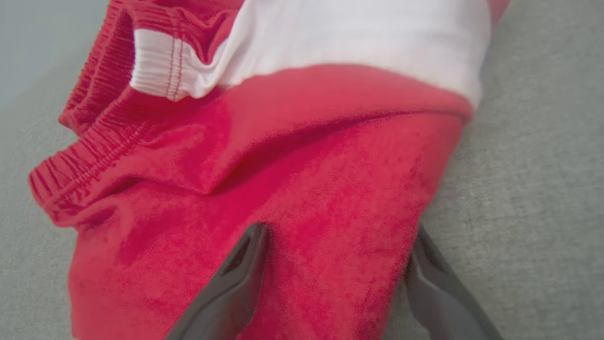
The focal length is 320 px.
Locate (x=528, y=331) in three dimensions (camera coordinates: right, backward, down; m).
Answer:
(0.056, -0.073, 0.040)

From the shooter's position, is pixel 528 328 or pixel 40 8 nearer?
pixel 528 328

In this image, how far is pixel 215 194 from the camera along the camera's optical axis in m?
0.118

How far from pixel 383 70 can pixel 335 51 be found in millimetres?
18

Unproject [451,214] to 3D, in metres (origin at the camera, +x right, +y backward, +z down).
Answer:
(0.045, -0.092, 0.013)

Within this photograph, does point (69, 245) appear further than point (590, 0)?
Yes

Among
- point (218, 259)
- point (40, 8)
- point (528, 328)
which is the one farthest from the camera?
point (40, 8)

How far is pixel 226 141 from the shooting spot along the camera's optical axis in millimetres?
116

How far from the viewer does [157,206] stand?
123 mm

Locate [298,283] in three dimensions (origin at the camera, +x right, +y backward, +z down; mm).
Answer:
(-1, -89, 31)

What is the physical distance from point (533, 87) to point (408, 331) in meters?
0.083

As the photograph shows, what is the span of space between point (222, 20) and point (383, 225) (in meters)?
0.107

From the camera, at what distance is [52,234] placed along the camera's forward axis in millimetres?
206

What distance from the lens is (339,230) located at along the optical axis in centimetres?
8.6

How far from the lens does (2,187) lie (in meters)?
0.300

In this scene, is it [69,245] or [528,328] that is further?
[69,245]

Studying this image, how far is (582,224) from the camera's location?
0.076m

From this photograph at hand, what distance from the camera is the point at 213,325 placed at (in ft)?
0.228

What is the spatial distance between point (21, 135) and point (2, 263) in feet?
0.552

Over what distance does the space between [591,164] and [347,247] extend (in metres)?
0.070

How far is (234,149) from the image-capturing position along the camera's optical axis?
0.108m

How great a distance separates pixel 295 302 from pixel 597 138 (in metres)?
0.095

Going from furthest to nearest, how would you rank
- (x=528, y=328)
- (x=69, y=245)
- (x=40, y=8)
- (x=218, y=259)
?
1. (x=40, y=8)
2. (x=69, y=245)
3. (x=218, y=259)
4. (x=528, y=328)
